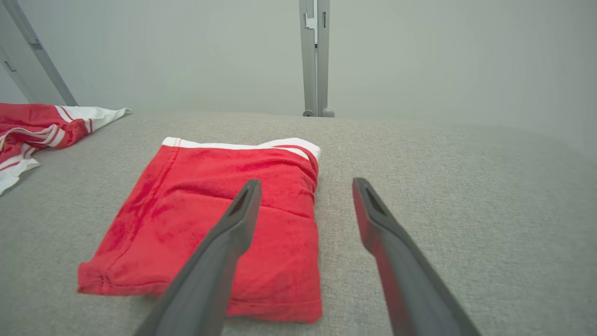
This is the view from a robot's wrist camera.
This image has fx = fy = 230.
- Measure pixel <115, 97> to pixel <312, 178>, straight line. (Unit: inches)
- approx. 39.9 inches
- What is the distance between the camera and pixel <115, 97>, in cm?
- approx. 87.2 centimetres
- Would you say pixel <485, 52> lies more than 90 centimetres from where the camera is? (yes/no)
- no
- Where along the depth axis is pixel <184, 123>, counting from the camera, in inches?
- approx. 16.2 inches
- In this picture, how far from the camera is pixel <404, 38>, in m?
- approx. 0.583 metres
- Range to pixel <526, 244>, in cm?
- approx. 19.3 centimetres
